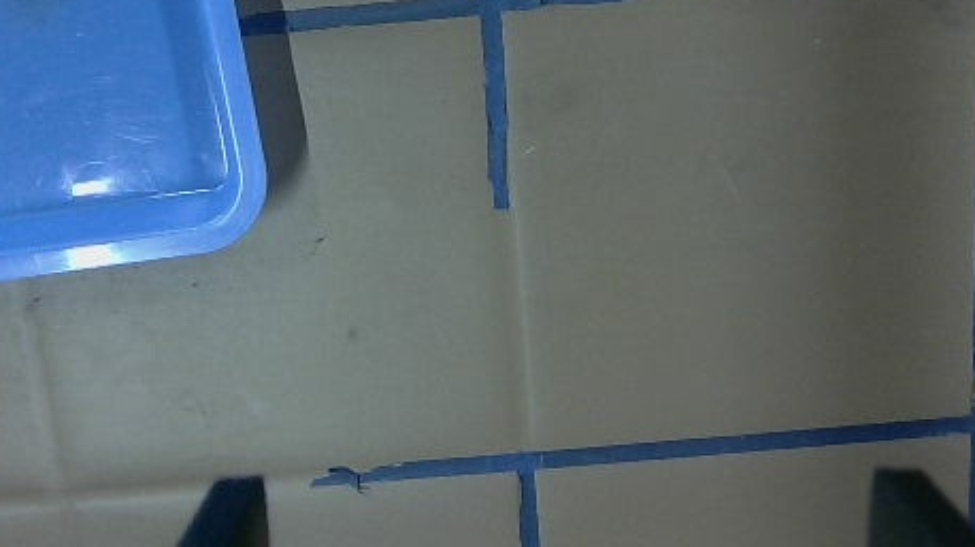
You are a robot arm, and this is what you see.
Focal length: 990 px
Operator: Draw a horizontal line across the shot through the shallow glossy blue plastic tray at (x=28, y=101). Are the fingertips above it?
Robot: No.
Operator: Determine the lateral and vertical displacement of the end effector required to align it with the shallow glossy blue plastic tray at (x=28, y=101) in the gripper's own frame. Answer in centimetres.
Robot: The gripper should go 23.6 cm to the left and 4.0 cm up.
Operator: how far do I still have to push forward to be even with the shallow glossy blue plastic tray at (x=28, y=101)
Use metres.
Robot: Around 0.325 m forward.
